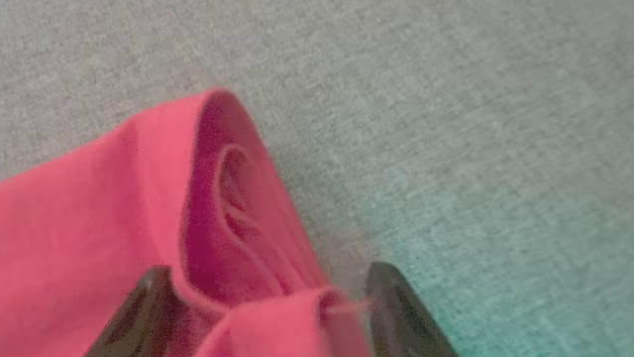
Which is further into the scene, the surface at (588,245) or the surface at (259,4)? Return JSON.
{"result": "surface at (259,4)"}

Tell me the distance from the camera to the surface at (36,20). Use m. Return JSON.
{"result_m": 0.141}

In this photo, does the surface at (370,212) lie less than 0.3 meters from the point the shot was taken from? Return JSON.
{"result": true}

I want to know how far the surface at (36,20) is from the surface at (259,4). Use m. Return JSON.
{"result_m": 0.066}

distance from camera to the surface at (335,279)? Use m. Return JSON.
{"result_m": 0.099}

